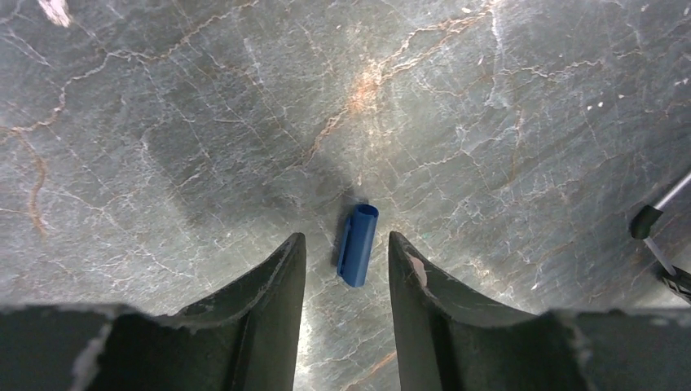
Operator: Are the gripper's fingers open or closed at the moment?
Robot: The gripper's fingers are open.
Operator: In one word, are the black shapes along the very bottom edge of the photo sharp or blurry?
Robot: Blurry.
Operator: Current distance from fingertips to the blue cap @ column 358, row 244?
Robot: 1.6 centimeters
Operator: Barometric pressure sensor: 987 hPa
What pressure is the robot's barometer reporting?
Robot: The barometer is reporting 987 hPa.
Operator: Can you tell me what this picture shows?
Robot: A dark blue, tube-like object lies on a grey, veined stone-like surface between the two black fingers of a gripper.
